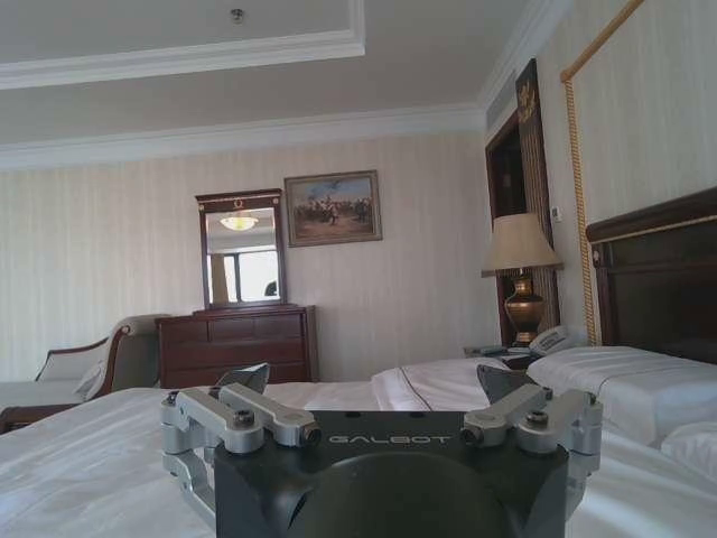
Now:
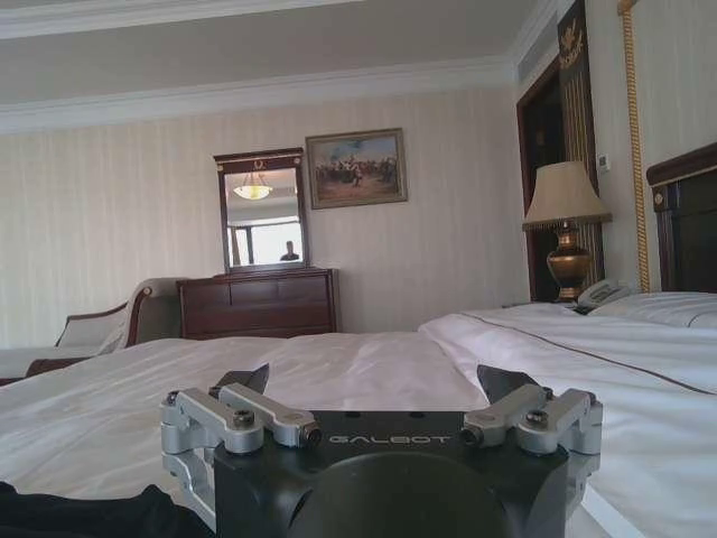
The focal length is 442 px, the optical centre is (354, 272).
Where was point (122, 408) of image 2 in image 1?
[66, 479]
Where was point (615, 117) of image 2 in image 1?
[563, 173]
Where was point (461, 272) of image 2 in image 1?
[433, 309]
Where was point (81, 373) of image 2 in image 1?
[41, 432]
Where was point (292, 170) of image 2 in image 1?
[271, 210]
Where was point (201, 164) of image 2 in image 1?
[183, 203]
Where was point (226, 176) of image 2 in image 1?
[207, 215]
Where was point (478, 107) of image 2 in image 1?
[449, 150]
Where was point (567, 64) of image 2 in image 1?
[524, 119]
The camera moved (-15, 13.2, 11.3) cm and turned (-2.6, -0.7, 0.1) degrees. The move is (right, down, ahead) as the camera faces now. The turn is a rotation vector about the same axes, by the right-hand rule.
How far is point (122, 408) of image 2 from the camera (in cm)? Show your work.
Same point in image 1: (66, 479)
Lens distortion: small
With the camera's turn undone = (66, 479) rotated by (2.6, 0.7, -0.1) degrees = (80, 454)
Disparity in y = 454 - 408 = 46 px
Pixels from centre = 454 - 272 = 182 px
Depth = (focal length * move down - pixels from centre * move ahead) / disparity = (442 * 13.2 - 182 * 11.3) / 46 = (5834.4 - 2056.6) / 46 = 3777.8 / 46 = 82.1 cm
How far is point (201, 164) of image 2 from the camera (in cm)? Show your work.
Same point in image 1: (183, 203)
Lens distortion: small
With the camera's turn undone = (183, 203) rotated by (2.6, 0.7, -0.1) degrees = (188, 183)
Disparity in y = 183 - 164 = 19 px
Pixels from centre = 183 - 272 = -89 px
Depth = (focal length * move down - pixels from centre * move ahead) / disparity = (442 * 13.2 - (-89) * 11.3) / 19 = (5834.4 - (-1005.7)) / 19 = 6840.1 / 19 = 360.0 cm
